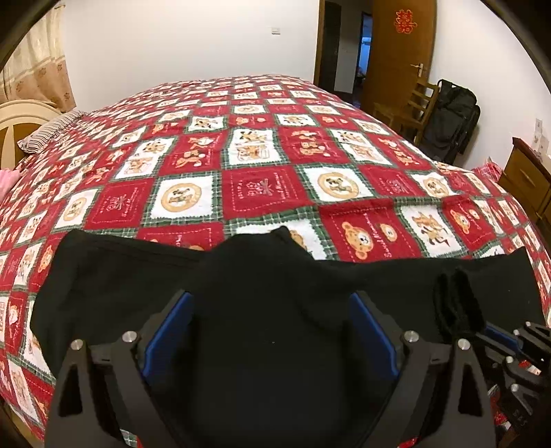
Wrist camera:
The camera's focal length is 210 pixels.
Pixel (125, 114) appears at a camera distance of 23.0 inches.
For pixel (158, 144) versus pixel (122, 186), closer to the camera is pixel (122, 186).
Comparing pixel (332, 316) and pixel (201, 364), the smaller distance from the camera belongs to pixel (201, 364).
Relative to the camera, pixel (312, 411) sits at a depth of 3.5 inches.
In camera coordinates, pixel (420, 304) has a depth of 5.3 inches.
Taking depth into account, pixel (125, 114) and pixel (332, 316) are 36.4 inches apart.
